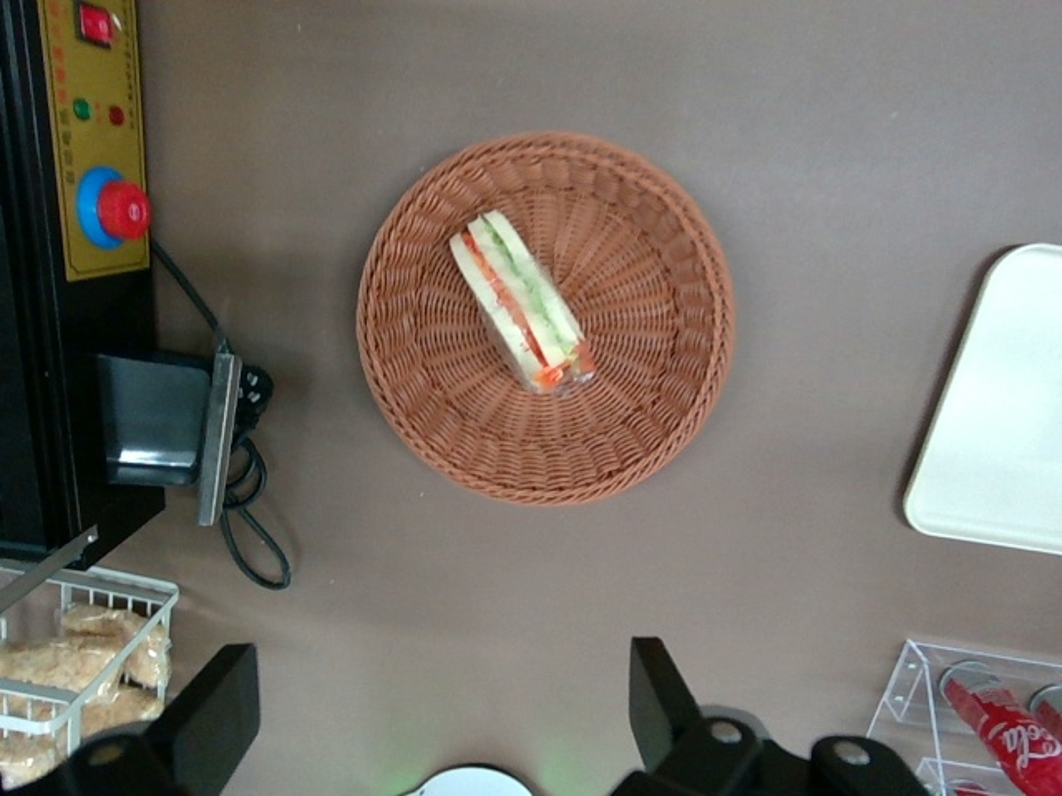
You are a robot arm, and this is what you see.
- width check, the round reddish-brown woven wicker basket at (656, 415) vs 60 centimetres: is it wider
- no
